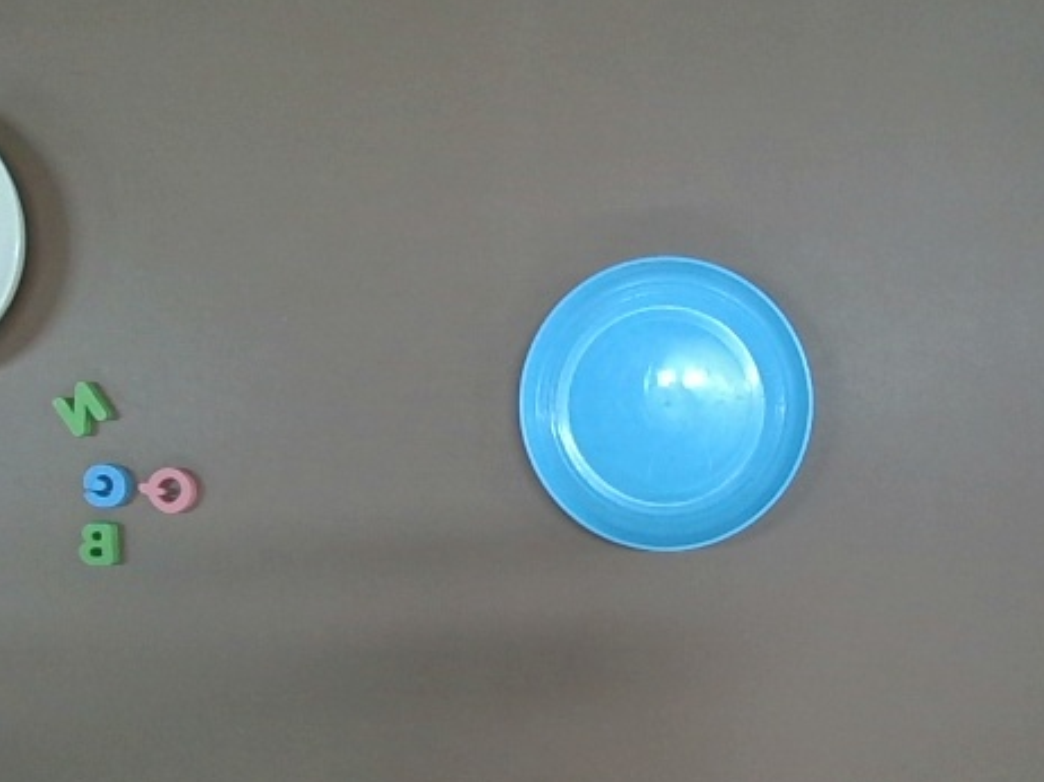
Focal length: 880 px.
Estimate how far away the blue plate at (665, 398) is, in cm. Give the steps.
Actual size ≈ 19.8 cm
Opposite edges: (666, 258), (666, 550)
Size in the image = 550 - 258 = 292 px
Depth = focal length · actual size / size in the image = 880 · 19.8 / 292 = 59.7 cm
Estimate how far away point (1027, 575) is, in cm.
61.2
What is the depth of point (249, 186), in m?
0.615
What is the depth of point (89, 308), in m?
0.626
